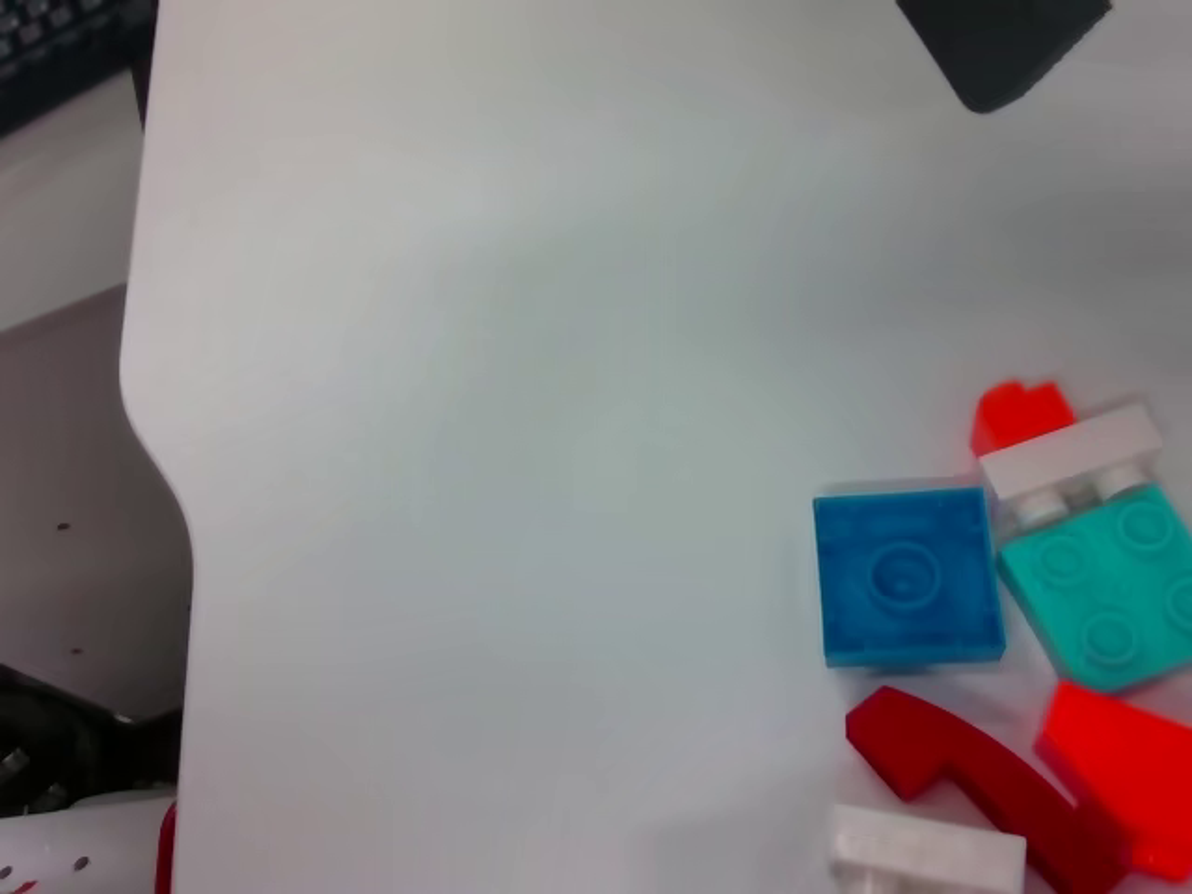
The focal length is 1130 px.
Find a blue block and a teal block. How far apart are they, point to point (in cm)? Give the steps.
Blue block: at (909, 576), depth ≈ 21.2 cm
Teal block: at (1101, 593), depth ≈ 20.4 cm
Gap across the image ≈ 3.2 cm
Depth gap = 21.2 - 20.4 = 0.8 cm
Distance = sqrt(gap across the image^2 + depth gap^2) = sqrt(3.2^2 + 0.8^2) = 3.3 cm
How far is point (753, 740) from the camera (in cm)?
21.5
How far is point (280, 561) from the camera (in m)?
0.253
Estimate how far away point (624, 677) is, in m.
0.226
